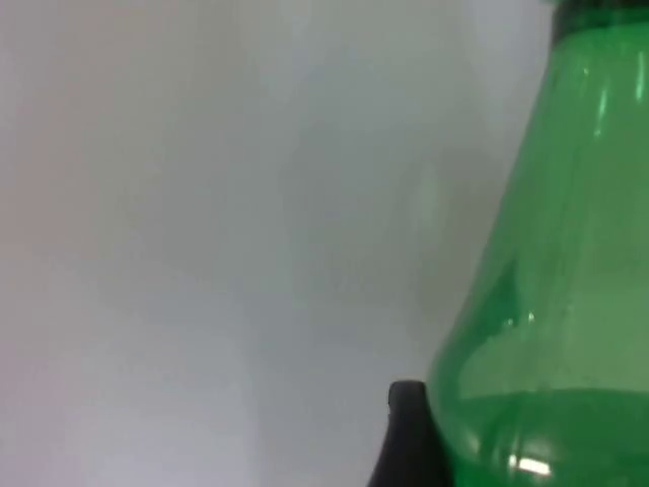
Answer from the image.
<question>Say how far the surface at 65,272 is from the surface at 288,358.</question>
<answer>approx 0.060m</answer>
<question>From where this photo was taken, how far away is the surface at 372,248?</question>
<answer>I'd estimate 0.160m.</answer>
<question>depth from camera for the surface at 101,437</question>
<answer>It's 0.162m away.</answer>
